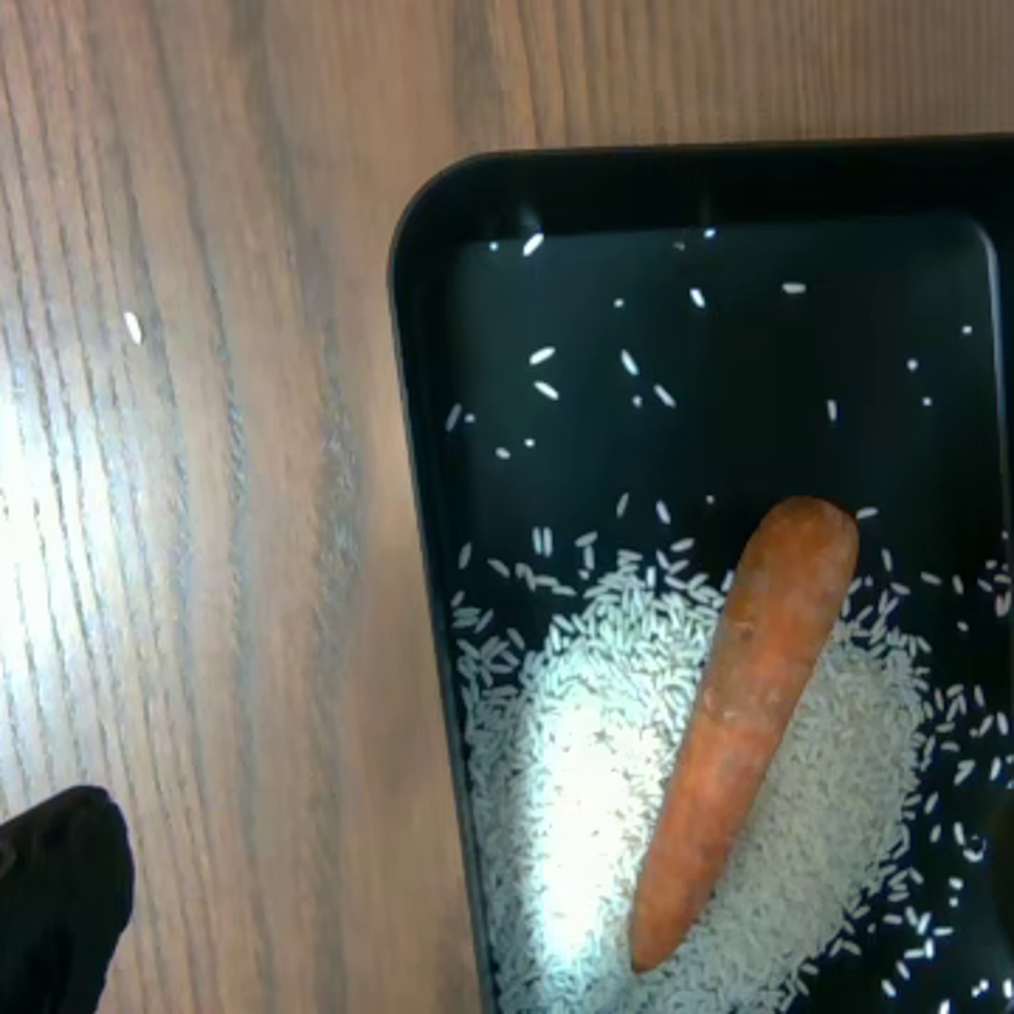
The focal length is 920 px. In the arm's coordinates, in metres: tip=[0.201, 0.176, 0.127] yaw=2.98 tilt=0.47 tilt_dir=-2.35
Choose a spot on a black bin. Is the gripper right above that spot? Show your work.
Black bin: at (437, 423)
Spot straight below the gripper: (387, 597)
Offset right in the image ≈ 0.012 m
Offset up in the image ≈ 0.044 m
Image right, in the arm's axes = (cos(yaw), sin(yaw)) = (cos(2.98), sin(2.98)) = (-0.987, 0.161)
Image up, in the arm's axes = (-sin(yaw), cos(yaw)) = (-0.161, -0.987)
Move = offset right · image right + offset up · image up = 0.012 · (-0.987, 0.161) + 0.044 · (-0.161, -0.987) = (-0.019, -0.041) m
New position = tip + move = (0.201, 0.176) + (-0.019, -0.041) = (0.182, 0.135) m
Length of the move = √((-0.019)² + (-0.041)²) = 0.045 m
Lined up (within 0.02 m)? 0.045 ≥ 0.02, so no
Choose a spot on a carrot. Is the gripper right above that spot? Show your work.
Carrot: at (739, 702)
Spot straight below the gripper: (387, 597)
Offset right in the image ≈ 0.083 m
Offset up in the image ≈ -0.025 m
Image right, in the arm's axes = (cos(yaw), sin(yaw)) = (cos(2.98), sin(2.98)) = (-0.987, 0.161)
Image up, in the arm's axes = (-sin(yaw), cos(yaw)) = (-0.161, -0.987)
Move = offset right · image right + offset up · image up = 0.083 · (-0.987, 0.161) + (-0.025) · (-0.161, -0.987) = (-0.078, 0.038) m
New position = tip + move = (0.201, 0.176) + (-0.078, 0.038) = (0.123, 0.214) m
Length of the move = √((-0.078)² + 0.038²) = 0.087 m
Lined up (within 0.02 m)? 0.087 ≥ 0.02, so no
